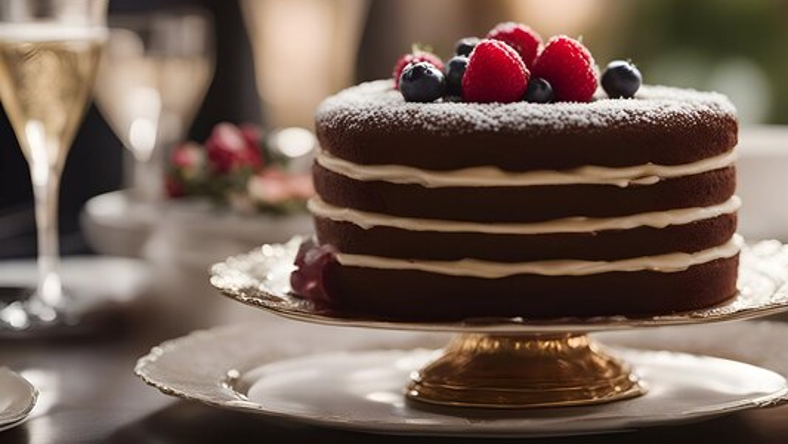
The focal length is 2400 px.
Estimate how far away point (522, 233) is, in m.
0.895
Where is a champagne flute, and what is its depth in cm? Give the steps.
Pixel: (154, 85)
Edges: (136, 194), (167, 11)
Size in the image = sqrt((167 - 136)**2 + (194 - 11)**2) = 186 px
Physical size ~ 11.9 cm
Distance = focal length * physical size / size in the image = 2400 * 11.9 / 186 = 153.5 cm
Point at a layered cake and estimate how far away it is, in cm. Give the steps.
Pixel: (524, 196)
Edges: (311, 204), (732, 191)
Size in the image = sqrt((732 - 311)**2 + (204 - 191)**2) = 421 px
Physical size ~ 15.9 cm
Distance = focal length * physical size / size in the image = 2400 * 15.9 / 421 = 90.6 cm
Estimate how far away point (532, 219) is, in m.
0.897
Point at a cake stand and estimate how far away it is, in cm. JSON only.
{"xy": [535, 345], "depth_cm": 94.4}
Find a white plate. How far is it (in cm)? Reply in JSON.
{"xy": [389, 358], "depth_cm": 100.8}
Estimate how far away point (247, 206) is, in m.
1.381
